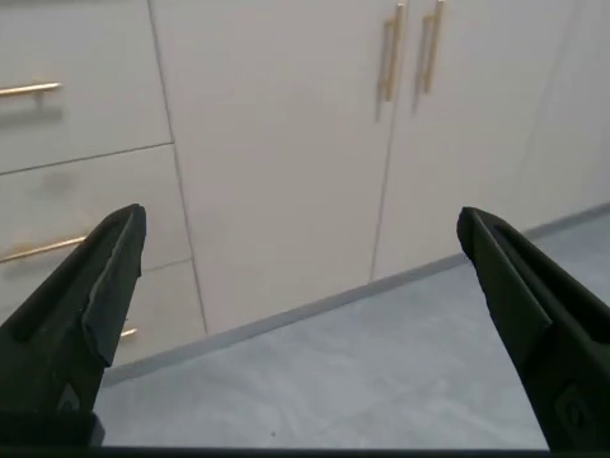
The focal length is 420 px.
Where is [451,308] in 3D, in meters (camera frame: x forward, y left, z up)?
(1.138, -0.388, -0.212)

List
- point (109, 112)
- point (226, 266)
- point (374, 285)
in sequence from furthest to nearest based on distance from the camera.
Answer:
point (374, 285), point (226, 266), point (109, 112)

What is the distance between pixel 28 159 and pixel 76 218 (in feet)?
0.38

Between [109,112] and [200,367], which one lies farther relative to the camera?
[200,367]

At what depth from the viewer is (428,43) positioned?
76.2 cm

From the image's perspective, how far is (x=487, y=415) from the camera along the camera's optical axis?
0.94 meters

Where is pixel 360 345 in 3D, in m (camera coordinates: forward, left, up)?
(1.029, -0.133, -0.284)

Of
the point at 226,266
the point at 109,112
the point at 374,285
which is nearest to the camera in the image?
the point at 109,112

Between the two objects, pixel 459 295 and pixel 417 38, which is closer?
pixel 417 38

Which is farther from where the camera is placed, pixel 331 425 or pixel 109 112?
pixel 331 425

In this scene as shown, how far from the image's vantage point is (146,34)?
542 mm

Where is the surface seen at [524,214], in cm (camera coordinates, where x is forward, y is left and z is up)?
(132.4, -66.9, 4.5)

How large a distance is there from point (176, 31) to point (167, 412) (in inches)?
28.99

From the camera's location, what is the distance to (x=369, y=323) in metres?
1.08

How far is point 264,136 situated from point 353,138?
19.3cm

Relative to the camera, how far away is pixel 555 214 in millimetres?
1419

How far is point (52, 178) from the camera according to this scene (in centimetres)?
57.9

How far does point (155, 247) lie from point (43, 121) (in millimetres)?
278

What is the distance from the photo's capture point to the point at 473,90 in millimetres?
888

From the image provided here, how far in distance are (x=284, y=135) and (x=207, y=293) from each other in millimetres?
364

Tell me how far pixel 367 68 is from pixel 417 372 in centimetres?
68.9

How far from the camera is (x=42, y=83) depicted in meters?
0.51

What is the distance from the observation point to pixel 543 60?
93.3 cm
